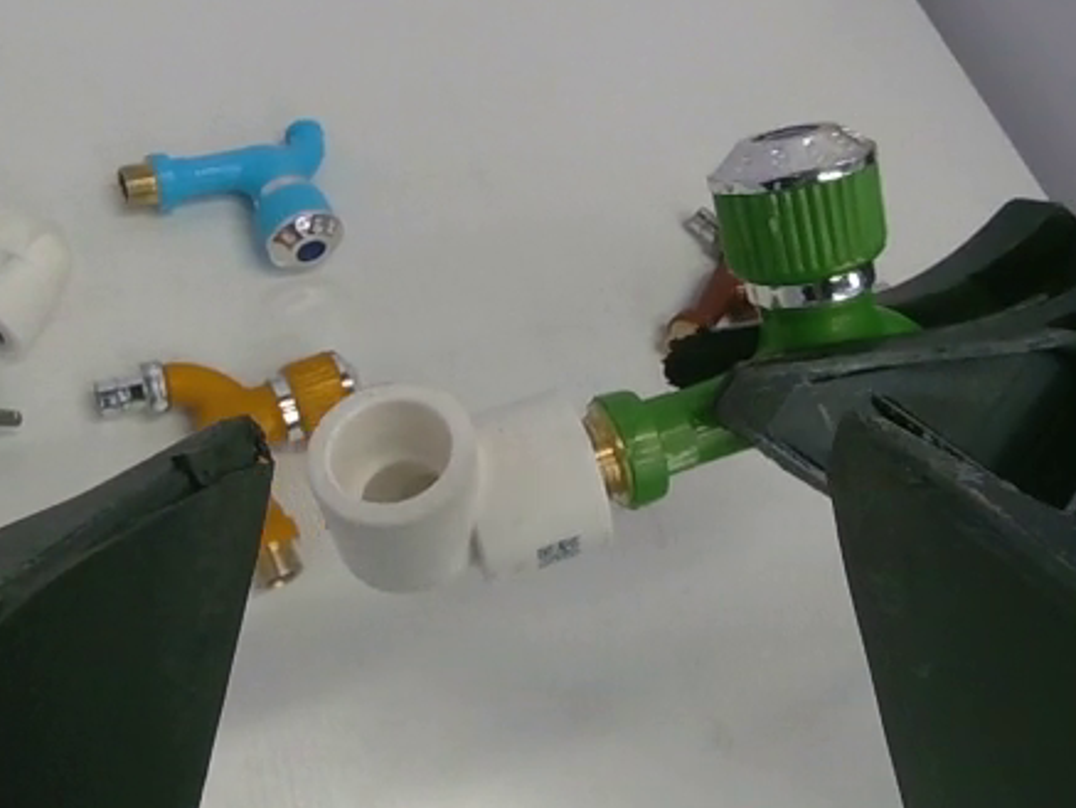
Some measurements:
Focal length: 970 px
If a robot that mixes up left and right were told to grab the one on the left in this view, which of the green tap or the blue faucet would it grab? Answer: The green tap
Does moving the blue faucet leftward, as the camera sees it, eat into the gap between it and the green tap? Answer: No
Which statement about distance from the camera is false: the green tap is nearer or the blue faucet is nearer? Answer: The blue faucet is nearer
